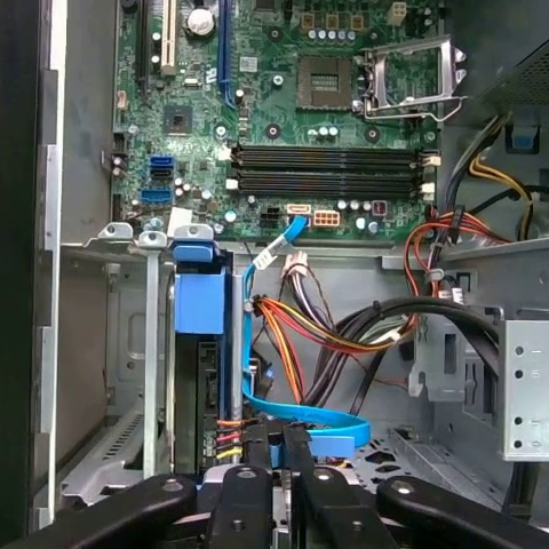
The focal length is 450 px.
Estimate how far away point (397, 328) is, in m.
0.31
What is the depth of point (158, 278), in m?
0.20
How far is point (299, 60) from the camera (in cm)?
33.9
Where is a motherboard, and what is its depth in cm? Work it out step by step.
Pixel: (241, 136)
Opposite edges: (115, 118), (435, 121)
Size in the image = √((435 - 115)² + (121 - 118)²) = 320 px
Physical size ≈ 24.1 cm
Distance from the camera = focal length × physical size / size in the image = 450 × 24.1 / 320 = 33.9 cm
